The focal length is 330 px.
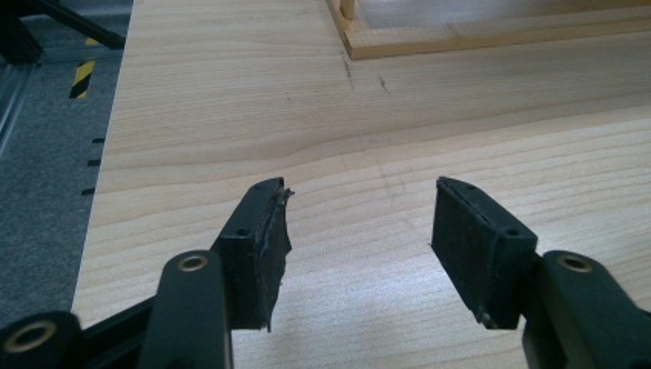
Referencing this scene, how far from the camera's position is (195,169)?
178 mm

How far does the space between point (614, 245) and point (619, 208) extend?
25 millimetres

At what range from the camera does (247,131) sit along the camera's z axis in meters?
0.195

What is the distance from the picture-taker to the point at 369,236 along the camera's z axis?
16.0cm

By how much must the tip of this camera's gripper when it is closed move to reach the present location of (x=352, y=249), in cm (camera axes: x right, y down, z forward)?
(0.3, 2.3, 4.2)

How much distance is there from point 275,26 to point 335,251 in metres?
0.188

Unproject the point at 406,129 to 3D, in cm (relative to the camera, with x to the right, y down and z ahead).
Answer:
(4.8, -3.3, 20.0)

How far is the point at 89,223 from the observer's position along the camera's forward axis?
0.159 meters

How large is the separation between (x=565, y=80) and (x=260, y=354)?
0.852 ft

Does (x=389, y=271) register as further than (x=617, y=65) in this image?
No

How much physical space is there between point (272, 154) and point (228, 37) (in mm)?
119

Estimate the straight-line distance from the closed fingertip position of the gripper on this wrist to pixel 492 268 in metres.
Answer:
0.050

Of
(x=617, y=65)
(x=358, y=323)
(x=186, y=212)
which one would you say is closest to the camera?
(x=358, y=323)

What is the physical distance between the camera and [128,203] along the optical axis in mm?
165

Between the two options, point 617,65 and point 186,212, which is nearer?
point 186,212

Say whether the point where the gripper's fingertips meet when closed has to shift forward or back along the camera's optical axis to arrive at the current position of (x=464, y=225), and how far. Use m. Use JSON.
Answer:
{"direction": "back", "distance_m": 0.029}

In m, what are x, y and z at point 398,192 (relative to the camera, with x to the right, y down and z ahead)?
(0.038, 0.004, 0.174)

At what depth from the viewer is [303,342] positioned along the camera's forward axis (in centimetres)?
13.3

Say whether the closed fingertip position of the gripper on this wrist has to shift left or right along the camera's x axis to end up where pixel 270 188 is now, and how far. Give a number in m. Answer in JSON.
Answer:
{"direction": "left", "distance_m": 0.025}

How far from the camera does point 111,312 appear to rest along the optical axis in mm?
136

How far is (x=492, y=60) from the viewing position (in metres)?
0.241

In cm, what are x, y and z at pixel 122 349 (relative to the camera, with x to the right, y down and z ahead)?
(-3.7, 3.0, 6.1)

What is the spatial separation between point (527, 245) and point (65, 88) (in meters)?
1.442

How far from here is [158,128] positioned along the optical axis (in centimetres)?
19.4

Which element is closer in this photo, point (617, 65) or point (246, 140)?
point (246, 140)

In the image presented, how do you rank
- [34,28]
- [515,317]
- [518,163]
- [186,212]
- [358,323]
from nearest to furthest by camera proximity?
[515,317] → [358,323] → [186,212] → [518,163] → [34,28]

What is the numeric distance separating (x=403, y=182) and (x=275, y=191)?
101 mm
